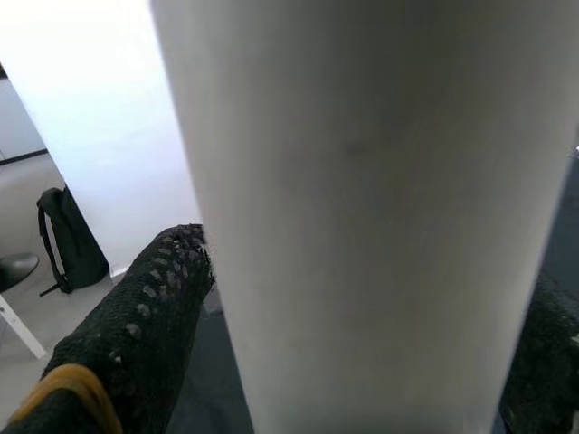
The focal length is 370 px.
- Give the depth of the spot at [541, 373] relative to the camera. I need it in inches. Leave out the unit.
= 2.5
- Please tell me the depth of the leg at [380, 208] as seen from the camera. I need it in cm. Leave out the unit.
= 4.6
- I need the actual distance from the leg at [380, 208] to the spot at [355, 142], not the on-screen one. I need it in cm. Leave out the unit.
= 0.9
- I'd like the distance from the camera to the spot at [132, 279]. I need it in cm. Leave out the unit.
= 6.7
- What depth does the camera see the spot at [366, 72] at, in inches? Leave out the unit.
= 1.8
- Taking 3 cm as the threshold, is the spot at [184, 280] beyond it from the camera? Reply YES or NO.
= YES
